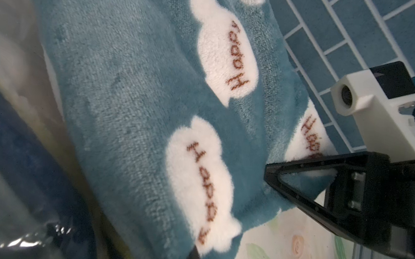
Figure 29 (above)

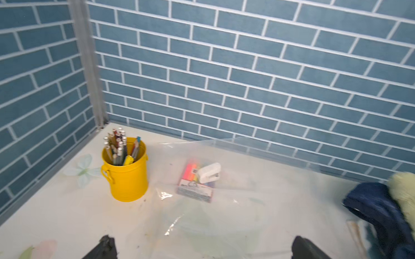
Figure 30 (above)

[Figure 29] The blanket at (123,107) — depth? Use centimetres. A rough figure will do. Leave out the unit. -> 9
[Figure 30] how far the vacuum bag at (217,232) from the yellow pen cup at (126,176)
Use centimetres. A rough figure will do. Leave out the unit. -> 23
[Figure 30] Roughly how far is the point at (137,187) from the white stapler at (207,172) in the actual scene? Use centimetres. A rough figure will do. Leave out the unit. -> 19
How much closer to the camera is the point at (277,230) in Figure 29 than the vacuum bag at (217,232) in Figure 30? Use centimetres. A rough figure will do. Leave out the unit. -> 15
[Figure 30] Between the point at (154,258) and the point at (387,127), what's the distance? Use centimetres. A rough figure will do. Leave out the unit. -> 70
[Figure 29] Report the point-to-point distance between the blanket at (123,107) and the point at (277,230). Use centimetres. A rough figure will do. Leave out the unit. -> 25
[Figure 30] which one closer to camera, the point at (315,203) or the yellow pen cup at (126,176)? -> yellow pen cup at (126,176)
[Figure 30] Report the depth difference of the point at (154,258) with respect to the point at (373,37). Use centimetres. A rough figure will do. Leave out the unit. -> -9
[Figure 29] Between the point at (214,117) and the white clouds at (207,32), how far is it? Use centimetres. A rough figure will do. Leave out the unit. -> 6
